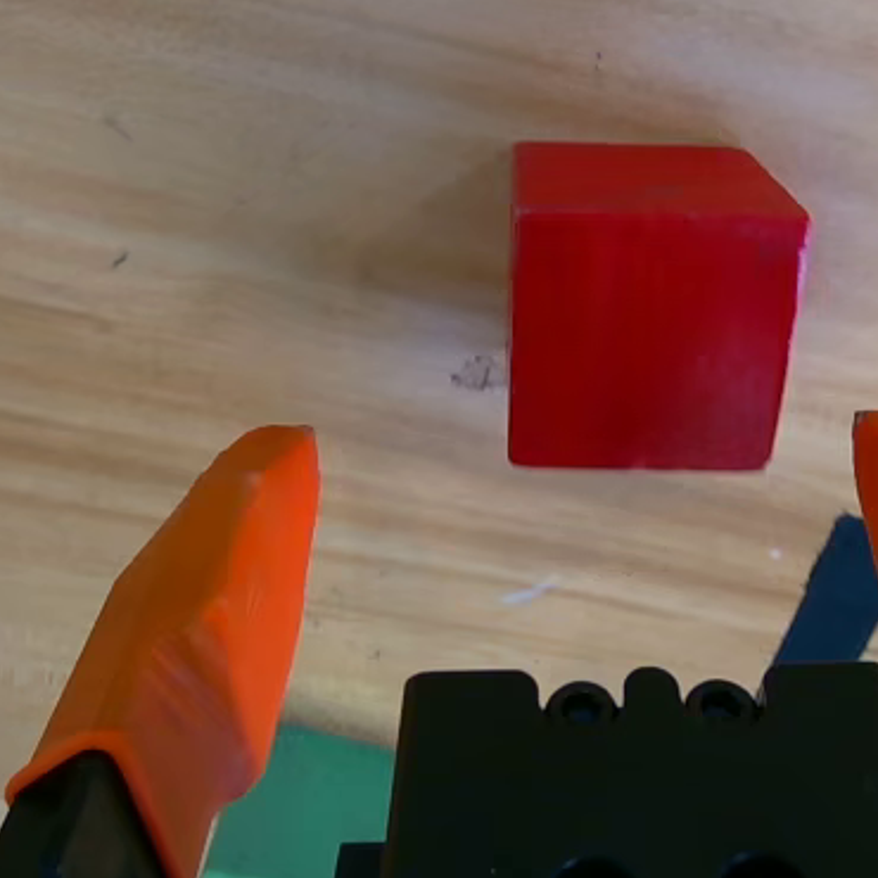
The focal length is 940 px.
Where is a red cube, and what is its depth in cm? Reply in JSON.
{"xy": [651, 312], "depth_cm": 12.9}
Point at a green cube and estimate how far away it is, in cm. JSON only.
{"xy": [307, 798], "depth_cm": 20.7}
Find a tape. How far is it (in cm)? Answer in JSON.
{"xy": [841, 584], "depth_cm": 20.4}
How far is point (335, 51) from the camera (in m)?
0.150
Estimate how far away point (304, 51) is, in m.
0.150
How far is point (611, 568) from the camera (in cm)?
20.1
